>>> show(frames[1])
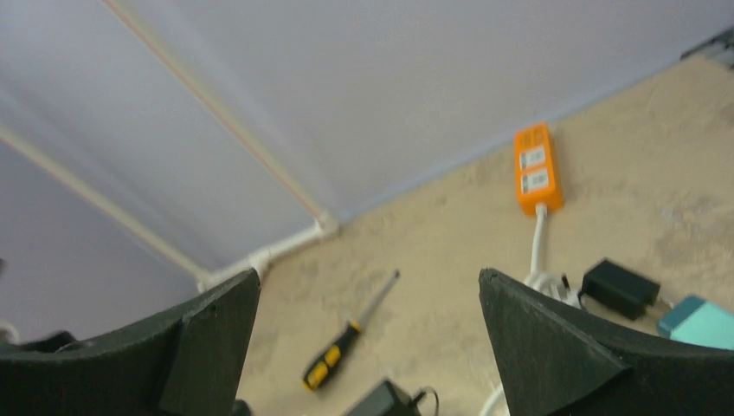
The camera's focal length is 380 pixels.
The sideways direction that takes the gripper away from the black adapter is left.
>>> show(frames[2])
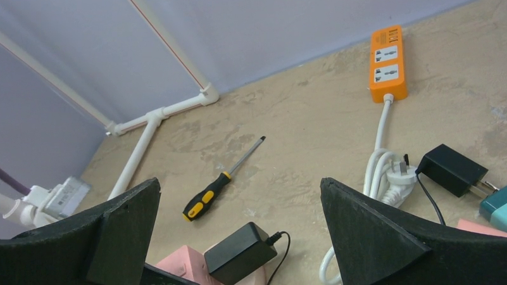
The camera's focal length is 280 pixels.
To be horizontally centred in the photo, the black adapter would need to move left.
